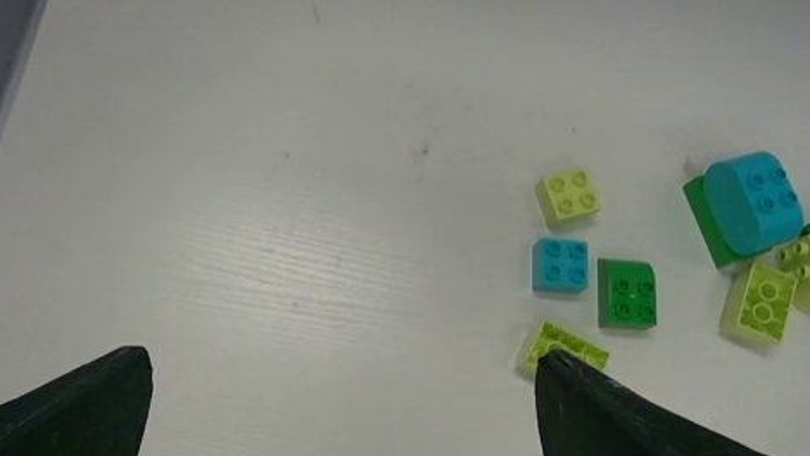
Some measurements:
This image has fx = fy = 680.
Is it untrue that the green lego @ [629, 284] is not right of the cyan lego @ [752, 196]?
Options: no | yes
no
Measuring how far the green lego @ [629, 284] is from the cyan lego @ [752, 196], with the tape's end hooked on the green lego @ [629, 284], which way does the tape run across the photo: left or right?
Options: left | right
right
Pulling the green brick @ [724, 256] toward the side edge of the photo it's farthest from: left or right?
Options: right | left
left
